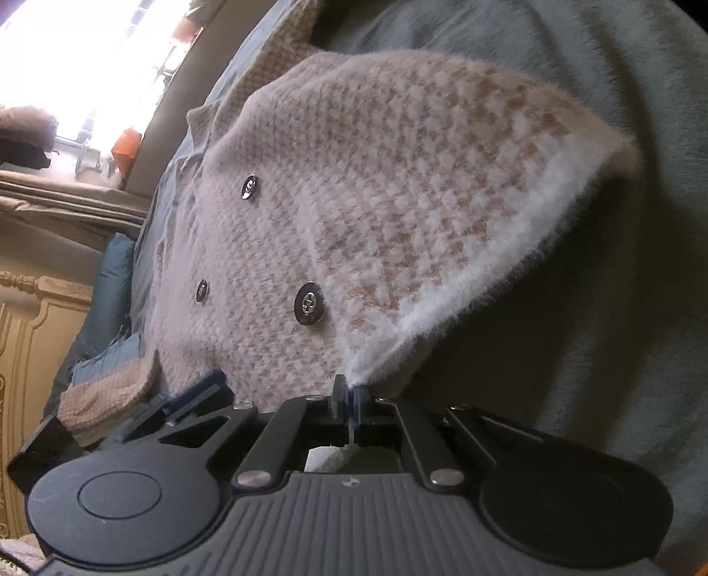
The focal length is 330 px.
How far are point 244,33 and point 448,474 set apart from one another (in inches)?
66.64

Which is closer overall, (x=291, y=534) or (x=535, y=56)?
(x=291, y=534)

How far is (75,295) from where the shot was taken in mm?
1257

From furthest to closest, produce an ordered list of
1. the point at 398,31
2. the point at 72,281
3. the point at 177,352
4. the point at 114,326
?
the point at 72,281, the point at 114,326, the point at 177,352, the point at 398,31

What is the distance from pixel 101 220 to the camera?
134.9 centimetres

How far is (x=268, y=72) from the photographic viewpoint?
32.1 cm

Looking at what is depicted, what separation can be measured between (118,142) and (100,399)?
63.95 inches

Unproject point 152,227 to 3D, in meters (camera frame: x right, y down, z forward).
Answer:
(-0.628, -0.248, 0.882)

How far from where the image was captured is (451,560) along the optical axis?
39mm

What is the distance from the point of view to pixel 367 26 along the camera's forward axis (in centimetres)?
24.3

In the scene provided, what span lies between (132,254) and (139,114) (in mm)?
1399

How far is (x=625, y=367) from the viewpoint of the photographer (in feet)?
0.308

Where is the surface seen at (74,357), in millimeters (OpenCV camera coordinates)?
(-1014, 189, 874)

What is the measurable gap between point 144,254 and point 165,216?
0.754 ft

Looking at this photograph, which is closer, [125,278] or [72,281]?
[125,278]

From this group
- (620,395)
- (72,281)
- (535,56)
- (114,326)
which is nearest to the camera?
(620,395)

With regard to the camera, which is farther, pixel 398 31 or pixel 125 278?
pixel 125 278

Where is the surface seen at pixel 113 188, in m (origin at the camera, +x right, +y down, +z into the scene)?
(-1.398, -0.690, 1.474)

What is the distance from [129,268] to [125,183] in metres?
0.861

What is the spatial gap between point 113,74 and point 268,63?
87.91 inches

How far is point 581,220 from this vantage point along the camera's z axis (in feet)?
0.362

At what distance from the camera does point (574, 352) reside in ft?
0.360

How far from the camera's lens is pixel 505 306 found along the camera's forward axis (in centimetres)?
13.3
